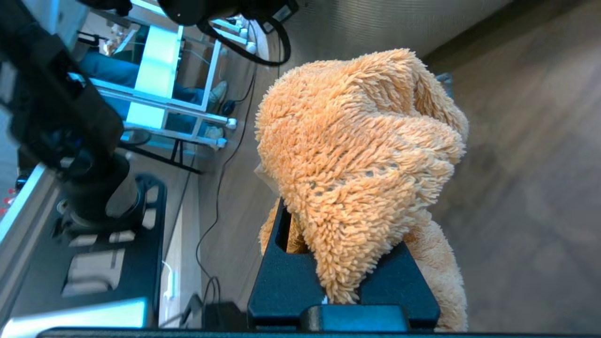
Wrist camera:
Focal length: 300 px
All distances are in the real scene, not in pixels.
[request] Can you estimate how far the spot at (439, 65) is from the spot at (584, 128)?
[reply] about 21 cm
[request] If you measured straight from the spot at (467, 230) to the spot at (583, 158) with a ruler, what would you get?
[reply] about 13 cm
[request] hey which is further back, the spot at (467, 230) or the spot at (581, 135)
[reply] the spot at (467, 230)
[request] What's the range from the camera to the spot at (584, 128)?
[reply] about 28 cm
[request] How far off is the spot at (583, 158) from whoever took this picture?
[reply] about 27 cm
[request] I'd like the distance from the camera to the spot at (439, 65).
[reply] about 44 cm
